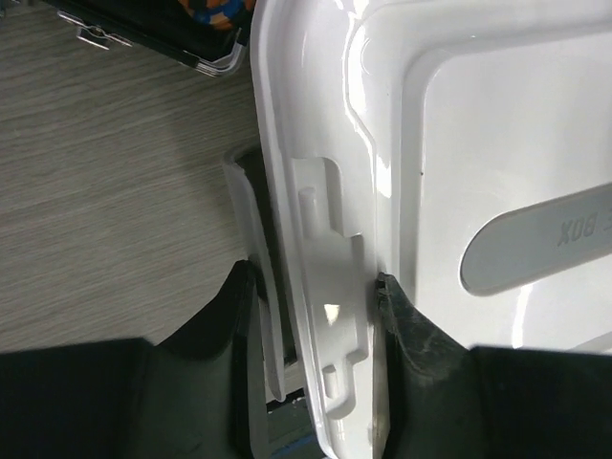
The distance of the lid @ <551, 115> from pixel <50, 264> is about 27.1 cm.
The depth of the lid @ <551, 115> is 12.7 cm.
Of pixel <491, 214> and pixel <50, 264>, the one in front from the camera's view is pixel <491, 214>.
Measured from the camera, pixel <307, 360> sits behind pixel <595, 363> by 9.7 cm.
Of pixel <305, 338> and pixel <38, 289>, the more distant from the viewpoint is pixel <38, 289>.
